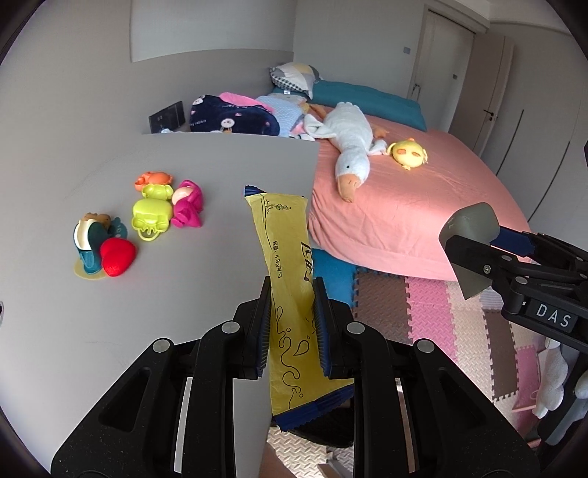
Question: Pixel 158,252 is how far from the camera?
Answer: 0.225 metres

Question: Pixel 179,348 is how far from the camera?
Answer: 0.069 metres

Question: Pixel 474,141 is how far from the camera?
Answer: 2.000 metres

Question: Pixel 189,358 is how far from the camera?
Answer: 0.066 metres

Question: Pixel 115,124 is how far from the camera?
Answer: 0.376 metres

Question: Pixel 404,212 is how far from the camera?
Answer: 0.854 metres

Question: Pixel 463,270 — depth?
Answer: 0.120 metres

